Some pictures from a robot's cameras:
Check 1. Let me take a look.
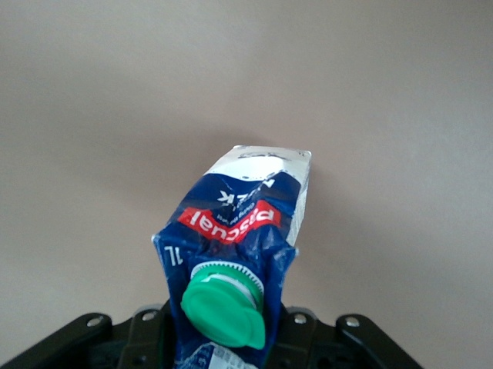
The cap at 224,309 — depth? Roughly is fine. about 0.11 meters
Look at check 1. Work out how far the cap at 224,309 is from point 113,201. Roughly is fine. about 0.32 meters
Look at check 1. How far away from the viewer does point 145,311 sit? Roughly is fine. about 0.12 meters
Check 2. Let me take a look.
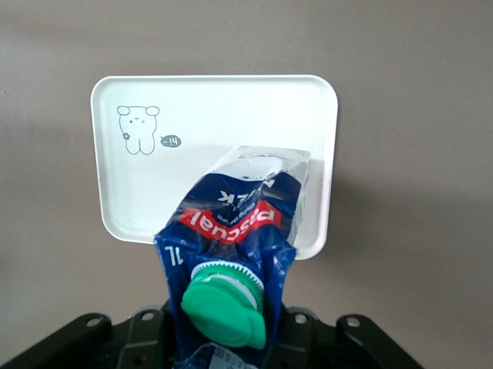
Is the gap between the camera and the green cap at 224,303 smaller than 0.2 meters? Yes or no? yes
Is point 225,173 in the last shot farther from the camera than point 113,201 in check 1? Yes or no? no
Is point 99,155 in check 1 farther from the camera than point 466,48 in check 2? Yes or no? yes
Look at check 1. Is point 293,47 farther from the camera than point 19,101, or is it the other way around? point 19,101
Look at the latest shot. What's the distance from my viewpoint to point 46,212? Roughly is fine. about 0.45 meters
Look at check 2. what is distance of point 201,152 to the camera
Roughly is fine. about 0.38 meters
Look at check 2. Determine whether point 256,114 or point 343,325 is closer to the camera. point 343,325
